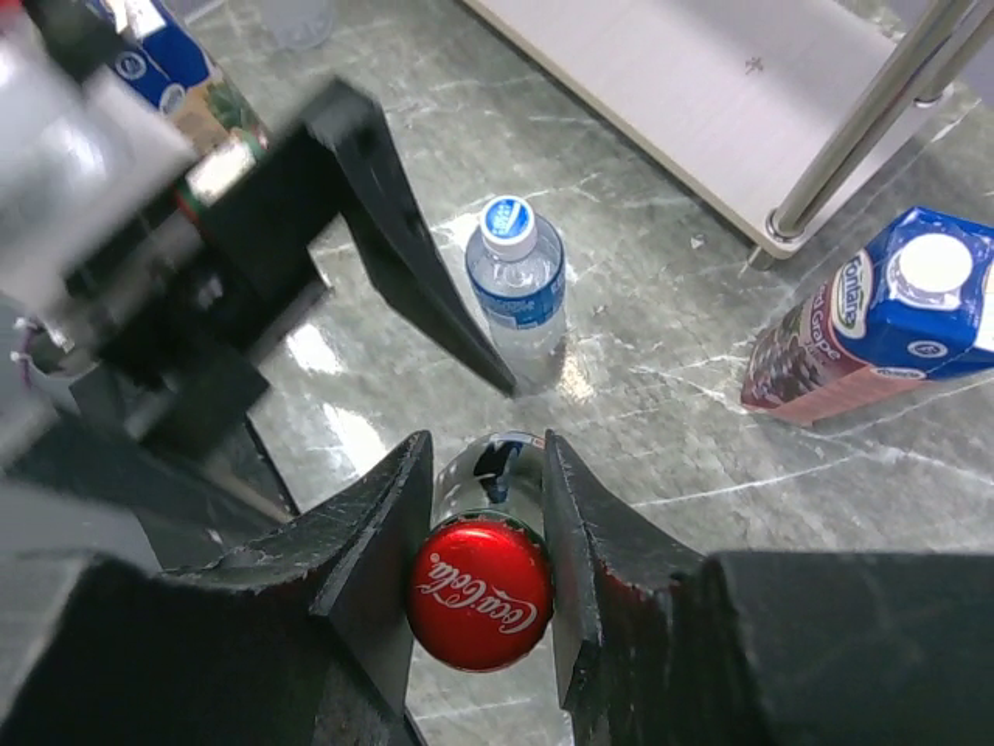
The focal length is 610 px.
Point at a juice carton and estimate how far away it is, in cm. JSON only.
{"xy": [903, 319], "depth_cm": 28.5}
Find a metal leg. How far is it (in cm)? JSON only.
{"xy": [920, 55], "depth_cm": 27.7}
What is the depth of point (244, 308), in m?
0.22
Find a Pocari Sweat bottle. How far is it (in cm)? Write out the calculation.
Position in the image: (516, 260)
Edges: (471, 278), (564, 278)
Size in pixels = 564 - 471 = 93 px
Actual size ≈ 5.8 cm
Distance = focal length · actual size / size in pixels = 610 · 5.8 / 93 = 38.0 cm
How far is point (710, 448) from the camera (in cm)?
50.0
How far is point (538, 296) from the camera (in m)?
0.38
